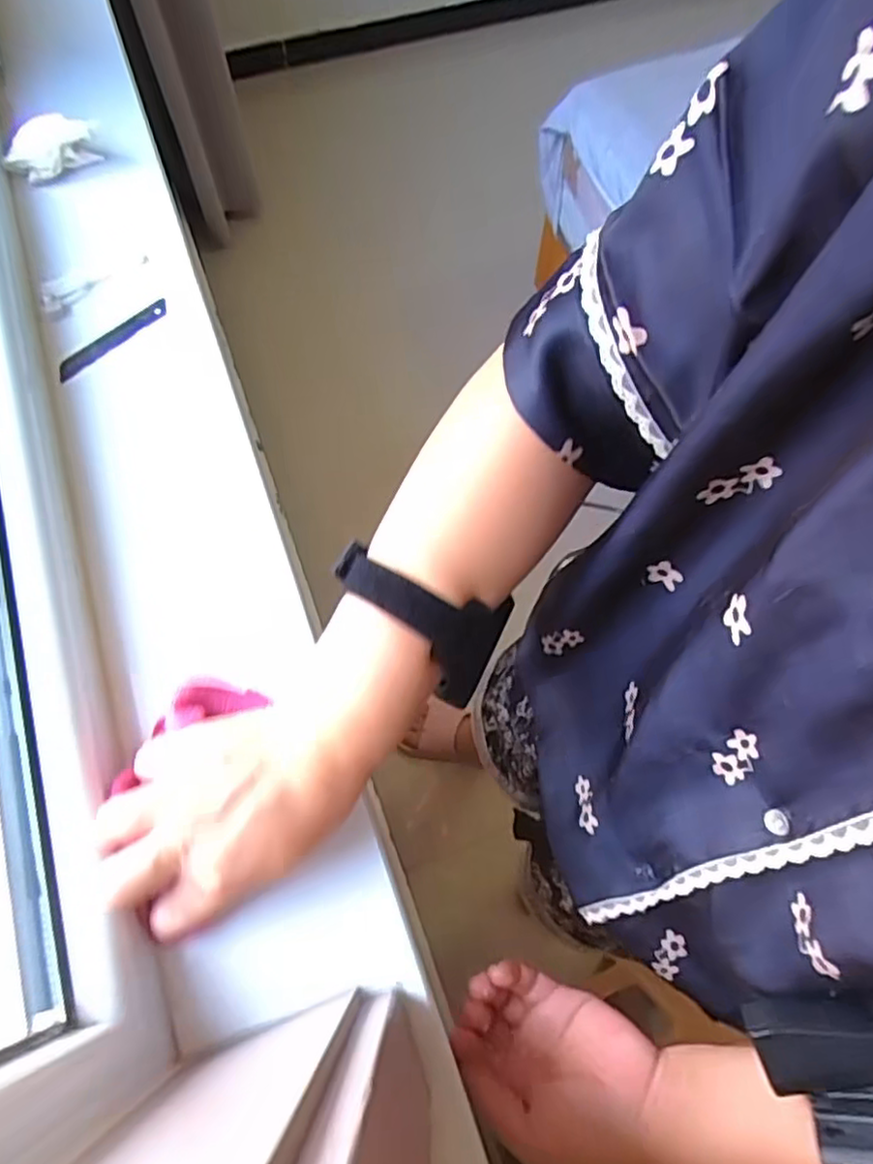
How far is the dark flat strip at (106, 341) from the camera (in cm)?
51.1
